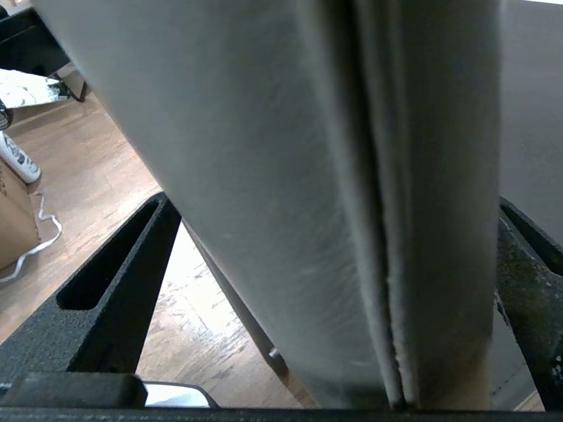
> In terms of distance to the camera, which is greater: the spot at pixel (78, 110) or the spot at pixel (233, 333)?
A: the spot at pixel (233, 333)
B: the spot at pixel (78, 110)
B
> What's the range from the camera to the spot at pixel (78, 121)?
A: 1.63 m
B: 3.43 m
A
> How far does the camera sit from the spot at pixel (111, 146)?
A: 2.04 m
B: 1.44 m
B
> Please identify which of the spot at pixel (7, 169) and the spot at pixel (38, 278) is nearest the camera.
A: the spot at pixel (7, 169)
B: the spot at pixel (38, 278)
B
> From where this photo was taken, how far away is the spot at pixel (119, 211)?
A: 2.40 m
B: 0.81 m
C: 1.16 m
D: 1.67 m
C
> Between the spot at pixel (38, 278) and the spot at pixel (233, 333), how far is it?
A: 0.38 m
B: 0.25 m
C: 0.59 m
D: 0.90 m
C
